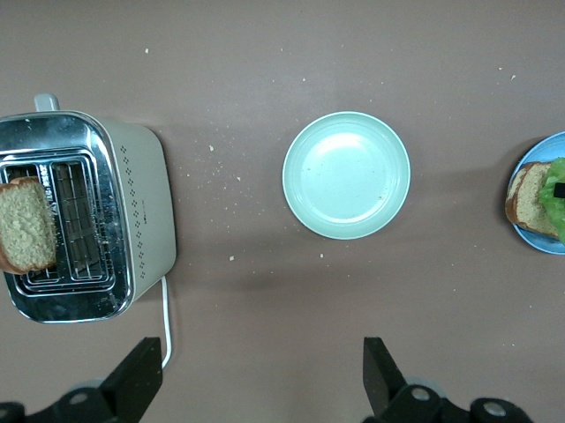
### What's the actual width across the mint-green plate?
200 millimetres.

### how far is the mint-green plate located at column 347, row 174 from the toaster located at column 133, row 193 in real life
316 millimetres.

